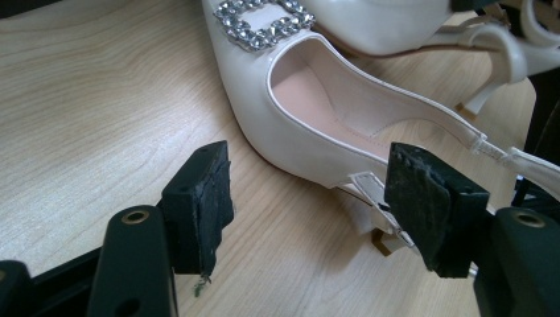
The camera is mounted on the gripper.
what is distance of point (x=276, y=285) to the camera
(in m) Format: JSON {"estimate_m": 0.160}
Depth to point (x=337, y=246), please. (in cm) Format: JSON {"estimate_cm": 18.6}
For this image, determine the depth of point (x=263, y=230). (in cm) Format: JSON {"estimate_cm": 16.8}
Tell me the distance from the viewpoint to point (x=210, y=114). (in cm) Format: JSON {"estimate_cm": 17.6}
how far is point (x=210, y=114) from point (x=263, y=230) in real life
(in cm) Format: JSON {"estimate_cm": 7.7}
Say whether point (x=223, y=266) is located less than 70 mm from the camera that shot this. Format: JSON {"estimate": false}
